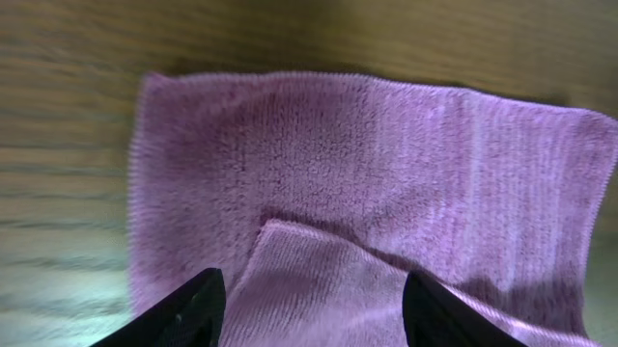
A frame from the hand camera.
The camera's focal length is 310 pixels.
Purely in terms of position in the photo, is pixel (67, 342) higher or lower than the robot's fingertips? Lower
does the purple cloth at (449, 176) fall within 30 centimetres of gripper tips Yes
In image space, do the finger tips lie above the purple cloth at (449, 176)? No
